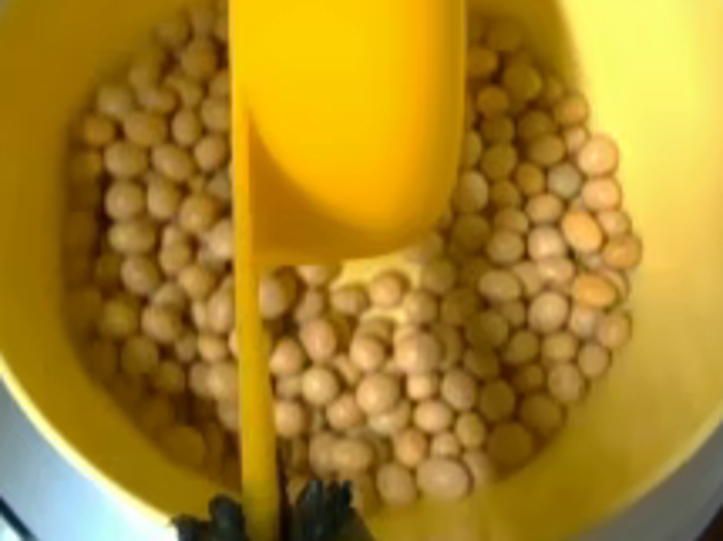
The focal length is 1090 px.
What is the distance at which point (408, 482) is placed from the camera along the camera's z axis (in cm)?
17.6

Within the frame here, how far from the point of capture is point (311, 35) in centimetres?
12.5

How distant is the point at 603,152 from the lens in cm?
18.8

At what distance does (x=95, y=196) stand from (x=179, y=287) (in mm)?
22

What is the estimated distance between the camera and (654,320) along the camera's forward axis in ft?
0.58

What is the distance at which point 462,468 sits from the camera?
176 mm

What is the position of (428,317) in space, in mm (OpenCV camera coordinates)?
(11, 8, 183)

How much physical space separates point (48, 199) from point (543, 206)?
0.08 meters

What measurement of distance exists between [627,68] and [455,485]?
7.3 cm

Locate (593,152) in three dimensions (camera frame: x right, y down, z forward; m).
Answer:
(0.039, -0.020, 0.189)

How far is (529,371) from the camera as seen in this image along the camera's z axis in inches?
7.15

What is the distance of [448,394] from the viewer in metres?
0.18

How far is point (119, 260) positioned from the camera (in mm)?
175

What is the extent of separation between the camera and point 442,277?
18.6 centimetres

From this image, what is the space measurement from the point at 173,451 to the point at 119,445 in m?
0.01

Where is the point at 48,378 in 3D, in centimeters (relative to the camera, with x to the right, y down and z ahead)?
(-4.5, 1.5, 15.3)

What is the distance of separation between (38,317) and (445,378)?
0.215ft
